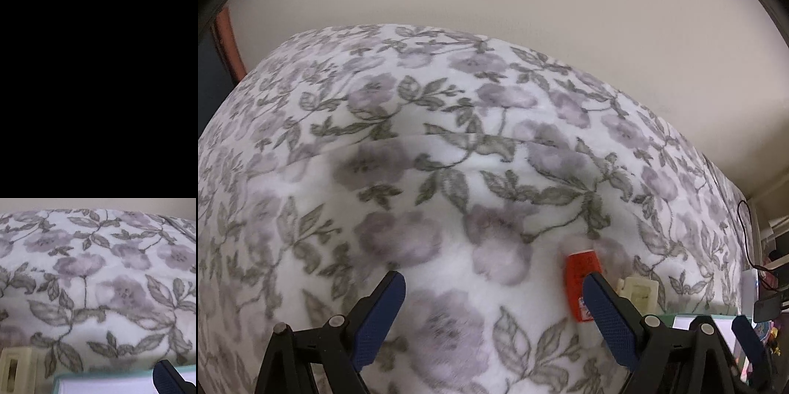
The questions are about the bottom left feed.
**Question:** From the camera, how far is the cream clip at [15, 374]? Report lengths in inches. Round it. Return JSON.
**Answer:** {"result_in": 6}

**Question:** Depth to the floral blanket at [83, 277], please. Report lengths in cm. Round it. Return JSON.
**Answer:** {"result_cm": 25}

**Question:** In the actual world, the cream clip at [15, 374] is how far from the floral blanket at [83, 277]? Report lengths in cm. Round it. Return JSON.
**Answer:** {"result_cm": 15}

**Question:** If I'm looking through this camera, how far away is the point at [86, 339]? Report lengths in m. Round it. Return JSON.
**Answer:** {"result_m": 0.20}

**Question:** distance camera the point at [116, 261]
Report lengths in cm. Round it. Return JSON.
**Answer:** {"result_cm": 27}

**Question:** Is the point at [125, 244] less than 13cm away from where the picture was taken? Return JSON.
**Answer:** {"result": false}

